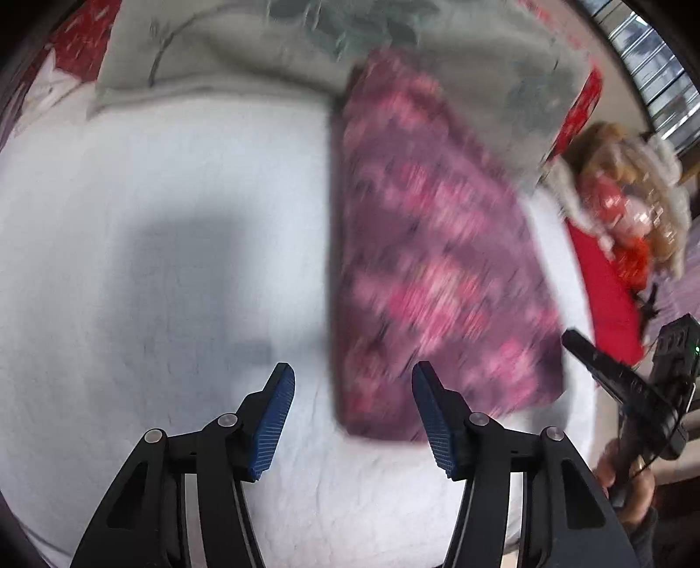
Prompt: is the camera less than 350 mm away from the white quilted bed cover at (174, 218)
Response: yes

Prompt: is the camera less than 60 mm away from point (352, 458)
Response: no

Prompt: is the camera less than 140 mm away from point (475, 97)
Response: no

Prompt: is the camera less than 370 mm away from point (378, 244)
Response: yes

Prompt: is the camera less than 120 mm away from point (473, 330)
Response: no

Prompt: is the camera less than 80 mm away from point (338, 384)
Response: no

Prompt: What's the depth to point (398, 251) in mm? A rough figure will do.
Response: about 151 mm

